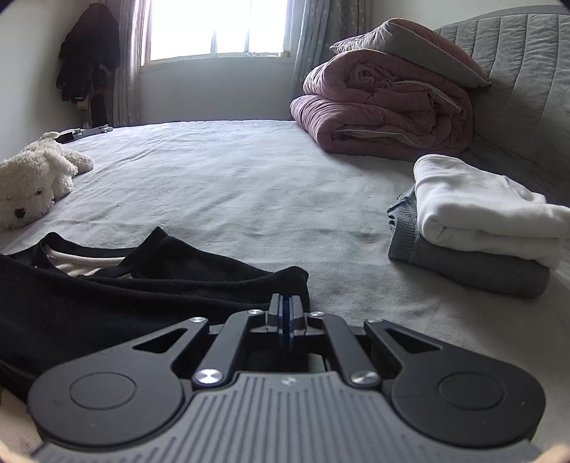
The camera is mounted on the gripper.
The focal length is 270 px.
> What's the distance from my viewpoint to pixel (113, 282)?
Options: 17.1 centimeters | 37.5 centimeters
17.1 centimeters
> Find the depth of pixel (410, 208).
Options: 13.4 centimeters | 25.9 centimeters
25.9 centimeters
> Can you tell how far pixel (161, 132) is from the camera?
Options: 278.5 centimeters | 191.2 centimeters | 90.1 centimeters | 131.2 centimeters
90.1 centimeters
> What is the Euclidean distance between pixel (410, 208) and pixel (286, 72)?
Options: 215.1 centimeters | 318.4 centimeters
215.1 centimeters
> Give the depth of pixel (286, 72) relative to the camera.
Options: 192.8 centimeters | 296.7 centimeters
192.8 centimeters
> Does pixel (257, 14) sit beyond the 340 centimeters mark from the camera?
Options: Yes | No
No
